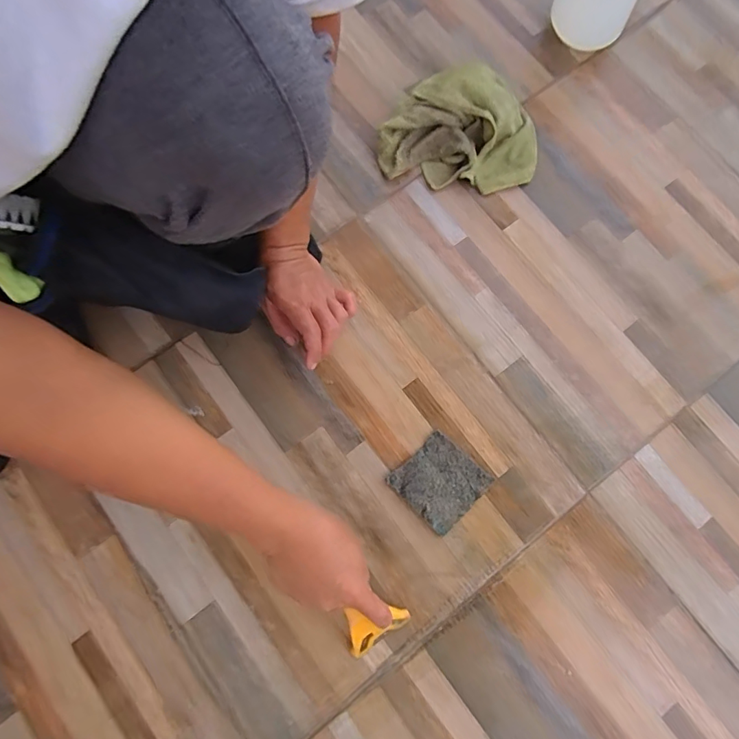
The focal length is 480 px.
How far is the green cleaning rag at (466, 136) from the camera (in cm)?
56.4
